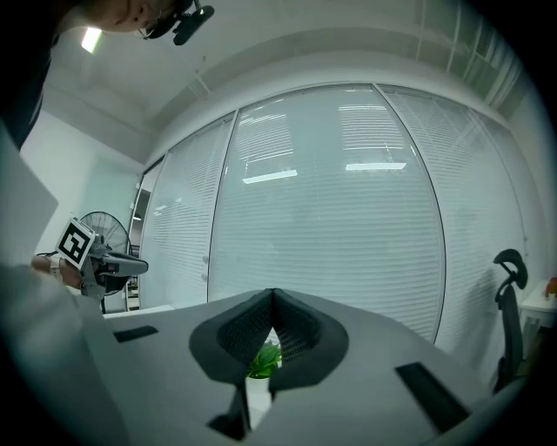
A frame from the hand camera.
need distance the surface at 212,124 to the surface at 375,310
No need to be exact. 171 cm
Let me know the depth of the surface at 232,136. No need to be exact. 82 cm
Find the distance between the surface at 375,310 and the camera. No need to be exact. 36 cm
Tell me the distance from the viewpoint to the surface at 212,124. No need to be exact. 100 cm
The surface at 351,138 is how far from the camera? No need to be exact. 53 cm
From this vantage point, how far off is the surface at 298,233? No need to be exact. 52 cm
